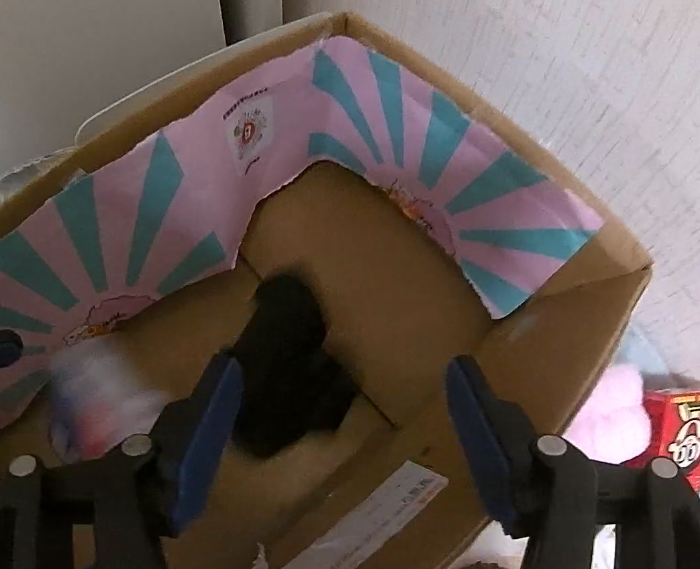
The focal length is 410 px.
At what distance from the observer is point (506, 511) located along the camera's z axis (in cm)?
6.8

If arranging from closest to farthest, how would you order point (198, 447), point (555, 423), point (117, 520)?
point (117, 520), point (198, 447), point (555, 423)

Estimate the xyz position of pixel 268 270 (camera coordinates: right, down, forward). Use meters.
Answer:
(-0.044, -0.007, 0.218)

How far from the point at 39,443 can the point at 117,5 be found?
1.077 feet

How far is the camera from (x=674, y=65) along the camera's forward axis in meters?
0.134

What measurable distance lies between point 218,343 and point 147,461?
13.4 cm

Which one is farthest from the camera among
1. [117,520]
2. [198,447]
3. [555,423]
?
[555,423]

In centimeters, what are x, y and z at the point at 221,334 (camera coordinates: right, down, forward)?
(-6.6, 2.6, 20.6)

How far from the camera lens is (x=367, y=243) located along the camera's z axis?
228mm

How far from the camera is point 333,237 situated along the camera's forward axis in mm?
227

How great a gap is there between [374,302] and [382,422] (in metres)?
0.062

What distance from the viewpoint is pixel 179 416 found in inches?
3.45

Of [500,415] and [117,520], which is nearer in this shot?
[117,520]

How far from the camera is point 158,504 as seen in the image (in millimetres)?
65

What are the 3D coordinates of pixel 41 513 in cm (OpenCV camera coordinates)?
(-5.6, 4.4, 5.1)

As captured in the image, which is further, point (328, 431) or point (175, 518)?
point (328, 431)

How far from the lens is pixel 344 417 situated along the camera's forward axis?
0.195 meters

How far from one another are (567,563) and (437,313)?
0.174 m

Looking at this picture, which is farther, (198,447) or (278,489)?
(278,489)

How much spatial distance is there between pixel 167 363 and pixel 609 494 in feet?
0.636

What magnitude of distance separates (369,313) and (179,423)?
13.9 cm

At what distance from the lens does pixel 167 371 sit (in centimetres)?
19.1

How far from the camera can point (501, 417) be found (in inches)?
3.50
